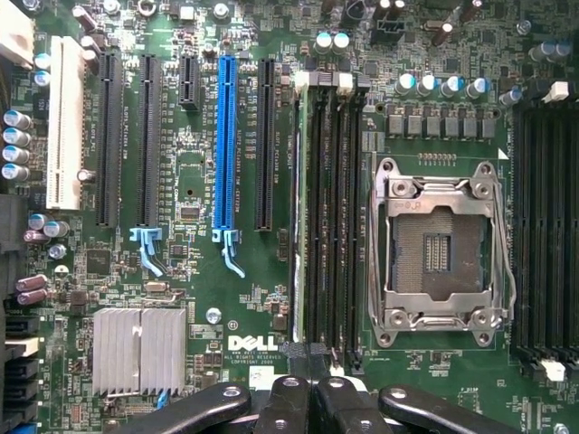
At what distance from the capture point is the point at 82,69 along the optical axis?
18.6cm

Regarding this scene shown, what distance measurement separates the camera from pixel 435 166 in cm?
20.0

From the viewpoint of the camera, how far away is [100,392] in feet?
0.59

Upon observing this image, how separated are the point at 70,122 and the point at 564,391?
309mm

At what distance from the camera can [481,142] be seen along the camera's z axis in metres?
0.20

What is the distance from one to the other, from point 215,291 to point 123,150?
0.298 feet

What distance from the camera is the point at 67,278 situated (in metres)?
0.19

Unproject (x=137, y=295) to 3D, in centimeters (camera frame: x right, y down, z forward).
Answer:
(-8.1, 4.0, 19.0)

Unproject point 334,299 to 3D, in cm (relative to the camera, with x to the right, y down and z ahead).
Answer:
(2.5, 4.3, 19.3)

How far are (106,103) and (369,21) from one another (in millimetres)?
150

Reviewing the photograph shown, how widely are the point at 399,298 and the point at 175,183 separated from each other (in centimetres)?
13.6

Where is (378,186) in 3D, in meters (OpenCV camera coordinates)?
(0.049, -0.019, 0.196)

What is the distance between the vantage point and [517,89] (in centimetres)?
19.8

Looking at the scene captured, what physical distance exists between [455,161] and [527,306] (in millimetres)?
91

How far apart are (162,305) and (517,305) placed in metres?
0.20

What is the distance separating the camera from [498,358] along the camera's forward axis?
200 millimetres

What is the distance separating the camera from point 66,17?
191 millimetres

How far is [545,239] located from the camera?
0.661ft
